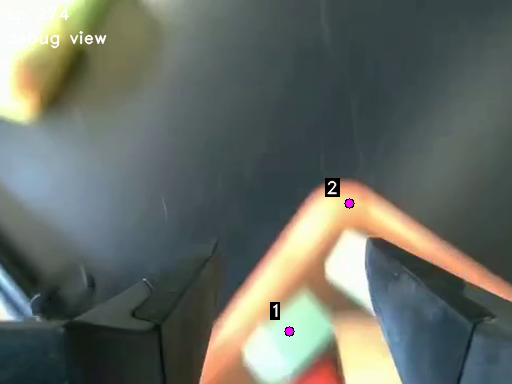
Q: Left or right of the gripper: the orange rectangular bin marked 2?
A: right
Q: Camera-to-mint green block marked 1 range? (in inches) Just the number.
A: 8.2
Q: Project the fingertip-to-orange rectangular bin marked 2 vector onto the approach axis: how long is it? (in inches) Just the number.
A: 3.8
